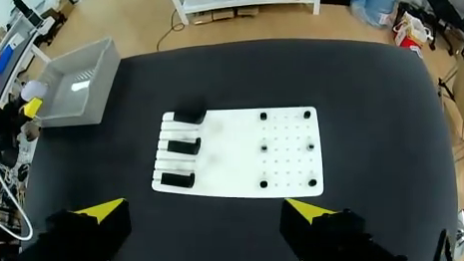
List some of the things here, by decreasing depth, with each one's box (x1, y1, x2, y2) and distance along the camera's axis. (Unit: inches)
1. cardboard box: [213, 8, 235, 21], 62.7 in
2. cardboard box: [236, 6, 259, 17], 60.6 in
3. gray plastic bin: [38, 39, 120, 128], 22.8 in
4. white pegboard: [152, 107, 323, 198], 13.4 in

